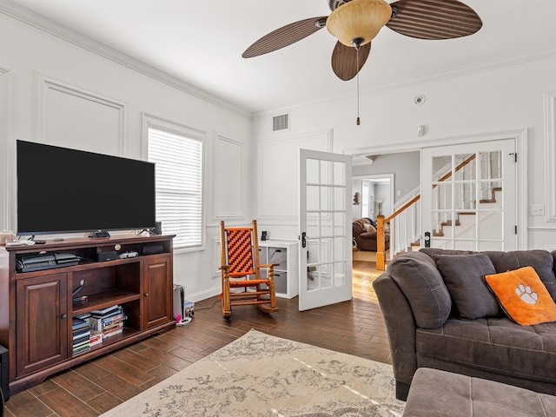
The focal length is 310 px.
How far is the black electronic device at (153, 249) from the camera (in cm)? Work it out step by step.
Edges: (139, 252), (164, 250)
Actual size ≈ 25.5 cm
Size in pixels = √((164 - 139)² + (252 - 250)²) = 25 px
Depth = focal length · actual size / size in pixels = 310 · 25.5 / 25 = 316.2 cm
